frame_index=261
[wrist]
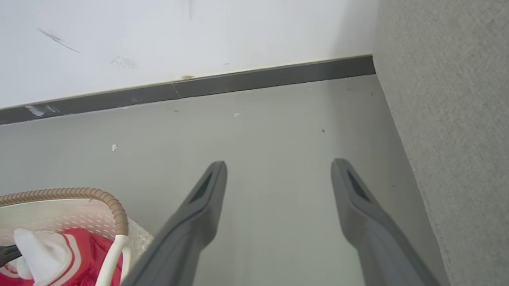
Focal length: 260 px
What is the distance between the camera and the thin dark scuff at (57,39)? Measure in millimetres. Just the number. 451
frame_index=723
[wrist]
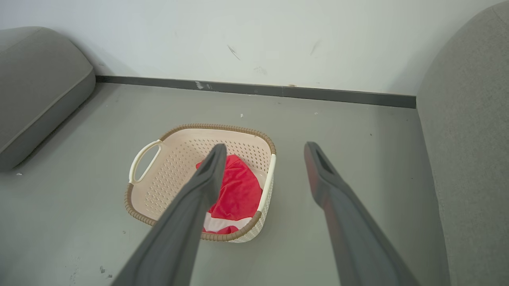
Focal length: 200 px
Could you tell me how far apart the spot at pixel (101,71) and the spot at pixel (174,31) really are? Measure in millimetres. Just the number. 594
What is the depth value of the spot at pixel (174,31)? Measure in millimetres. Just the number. 616
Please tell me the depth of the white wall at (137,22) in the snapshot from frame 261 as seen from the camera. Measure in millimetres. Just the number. 424
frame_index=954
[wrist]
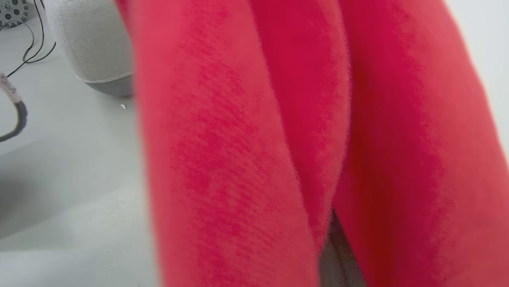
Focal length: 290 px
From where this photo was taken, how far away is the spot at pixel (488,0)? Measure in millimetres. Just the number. 398
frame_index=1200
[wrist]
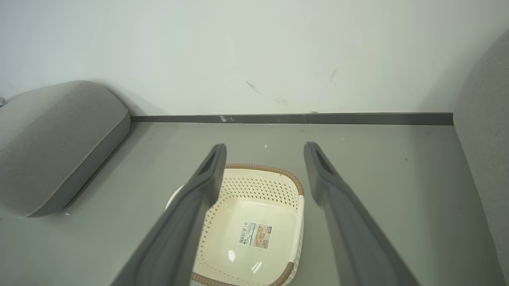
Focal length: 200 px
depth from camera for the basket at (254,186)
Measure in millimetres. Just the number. 501
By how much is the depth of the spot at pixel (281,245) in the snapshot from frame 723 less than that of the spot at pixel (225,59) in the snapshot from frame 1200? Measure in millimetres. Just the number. 165
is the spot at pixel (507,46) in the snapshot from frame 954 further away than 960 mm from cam no
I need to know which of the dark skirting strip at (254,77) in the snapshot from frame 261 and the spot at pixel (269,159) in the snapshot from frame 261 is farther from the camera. dark skirting strip at (254,77) in the snapshot from frame 261
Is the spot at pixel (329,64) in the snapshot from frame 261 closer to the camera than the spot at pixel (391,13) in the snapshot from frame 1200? no
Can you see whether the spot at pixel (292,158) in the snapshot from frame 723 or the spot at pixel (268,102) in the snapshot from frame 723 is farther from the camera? spot at pixel (268,102) in the snapshot from frame 723
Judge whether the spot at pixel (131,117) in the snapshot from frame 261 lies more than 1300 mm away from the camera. no
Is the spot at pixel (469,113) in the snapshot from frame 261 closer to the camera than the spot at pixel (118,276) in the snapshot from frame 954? yes
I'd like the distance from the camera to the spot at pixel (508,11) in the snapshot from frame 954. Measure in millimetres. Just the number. 378
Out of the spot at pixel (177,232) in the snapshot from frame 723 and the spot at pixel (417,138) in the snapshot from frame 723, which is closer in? spot at pixel (177,232) in the snapshot from frame 723
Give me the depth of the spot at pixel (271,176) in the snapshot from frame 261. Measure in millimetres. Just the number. 412
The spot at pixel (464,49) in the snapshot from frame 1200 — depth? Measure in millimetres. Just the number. 359
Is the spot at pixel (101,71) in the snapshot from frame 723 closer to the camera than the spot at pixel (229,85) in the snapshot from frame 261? no
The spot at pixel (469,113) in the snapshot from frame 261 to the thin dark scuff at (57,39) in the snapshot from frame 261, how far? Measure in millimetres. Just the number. 571
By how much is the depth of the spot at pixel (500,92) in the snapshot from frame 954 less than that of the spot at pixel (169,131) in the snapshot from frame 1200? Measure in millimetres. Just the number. 505
